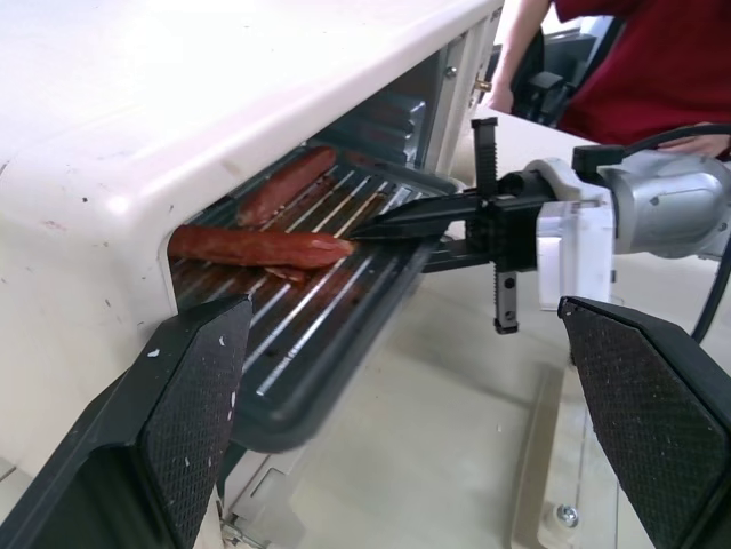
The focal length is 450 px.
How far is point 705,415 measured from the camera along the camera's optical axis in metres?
0.060

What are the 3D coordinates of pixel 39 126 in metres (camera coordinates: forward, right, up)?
(0.093, -0.068, 0.031)

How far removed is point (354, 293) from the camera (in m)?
0.213

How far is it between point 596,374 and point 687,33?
3.578 feet

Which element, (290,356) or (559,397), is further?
(559,397)

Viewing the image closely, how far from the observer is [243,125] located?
0.340ft

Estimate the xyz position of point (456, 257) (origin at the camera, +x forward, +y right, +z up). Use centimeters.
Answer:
(25.3, 5.1, 1.0)

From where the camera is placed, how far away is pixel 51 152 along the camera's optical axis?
86 mm

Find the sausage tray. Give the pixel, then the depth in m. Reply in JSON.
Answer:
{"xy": [331, 332], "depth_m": 0.193}

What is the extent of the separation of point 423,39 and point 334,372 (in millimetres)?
136

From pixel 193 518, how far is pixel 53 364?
62 millimetres

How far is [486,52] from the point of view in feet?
0.920

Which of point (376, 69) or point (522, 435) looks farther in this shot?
point (522, 435)

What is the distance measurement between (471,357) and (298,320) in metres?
0.142

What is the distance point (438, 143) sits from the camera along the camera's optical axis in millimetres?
298

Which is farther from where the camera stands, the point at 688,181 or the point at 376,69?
the point at 688,181

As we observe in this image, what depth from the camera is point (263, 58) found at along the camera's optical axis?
13.7cm

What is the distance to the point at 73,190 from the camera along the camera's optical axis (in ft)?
0.259
